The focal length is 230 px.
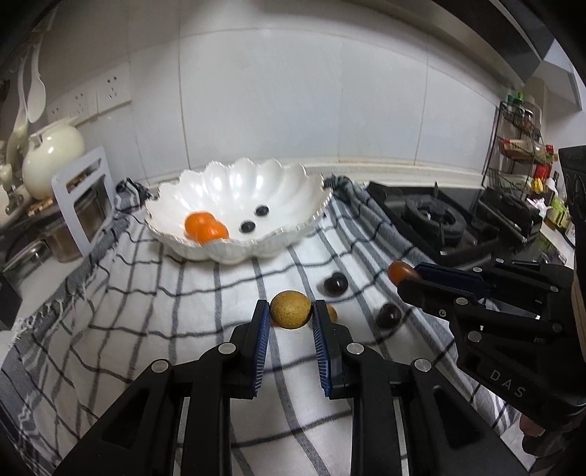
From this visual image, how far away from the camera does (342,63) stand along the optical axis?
346 mm

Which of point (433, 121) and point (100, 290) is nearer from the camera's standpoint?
point (100, 290)

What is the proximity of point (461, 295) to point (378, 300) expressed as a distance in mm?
154

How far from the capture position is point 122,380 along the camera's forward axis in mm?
148

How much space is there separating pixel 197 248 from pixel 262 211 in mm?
156

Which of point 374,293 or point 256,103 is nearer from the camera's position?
point 374,293

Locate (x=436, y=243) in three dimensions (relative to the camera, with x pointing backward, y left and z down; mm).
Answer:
(-247, -189, -6)

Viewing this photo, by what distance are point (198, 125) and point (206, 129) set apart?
0.019 metres

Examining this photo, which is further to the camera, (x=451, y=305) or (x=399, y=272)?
(x=399, y=272)

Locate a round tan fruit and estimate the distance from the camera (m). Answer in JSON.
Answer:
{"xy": [290, 309], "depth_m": 0.109}

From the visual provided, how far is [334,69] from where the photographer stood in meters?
0.353

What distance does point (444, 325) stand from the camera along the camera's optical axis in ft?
0.647

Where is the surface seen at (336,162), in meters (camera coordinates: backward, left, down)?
(-0.499, -0.108, -0.203)

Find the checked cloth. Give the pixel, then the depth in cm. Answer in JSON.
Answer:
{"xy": [146, 311], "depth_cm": 22.0}

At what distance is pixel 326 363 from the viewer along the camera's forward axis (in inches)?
2.85

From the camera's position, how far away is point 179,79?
0.299 metres

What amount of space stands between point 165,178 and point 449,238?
550 mm

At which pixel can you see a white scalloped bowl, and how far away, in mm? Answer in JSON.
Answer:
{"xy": [293, 179], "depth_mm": 405}

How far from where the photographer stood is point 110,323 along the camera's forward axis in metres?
0.199

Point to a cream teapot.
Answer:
(51, 161)

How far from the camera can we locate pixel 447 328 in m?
0.194

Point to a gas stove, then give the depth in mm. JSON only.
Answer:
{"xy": [432, 216], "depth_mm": 316}

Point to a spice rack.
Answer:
[519, 146]
